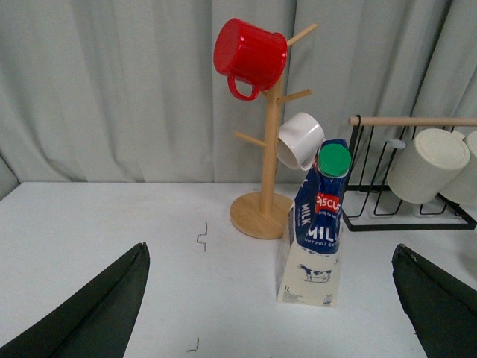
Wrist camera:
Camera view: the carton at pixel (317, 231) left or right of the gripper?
Right
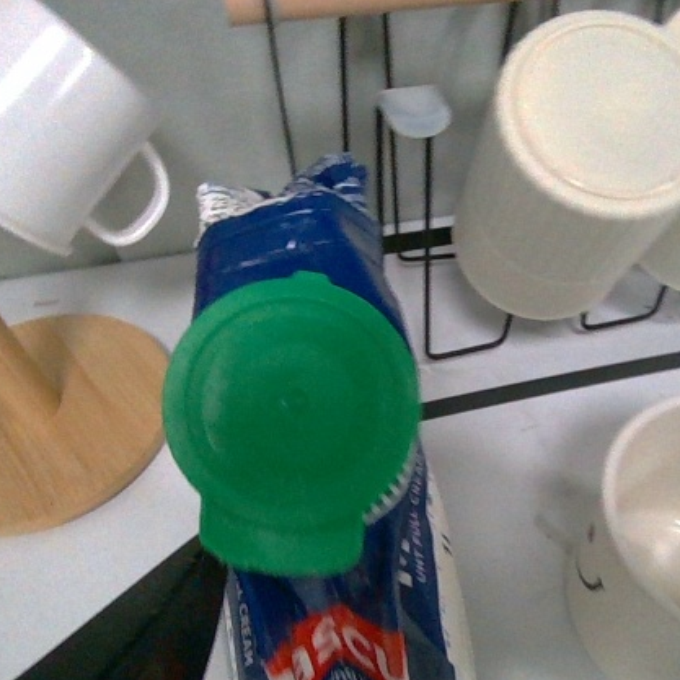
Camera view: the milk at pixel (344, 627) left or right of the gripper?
Left
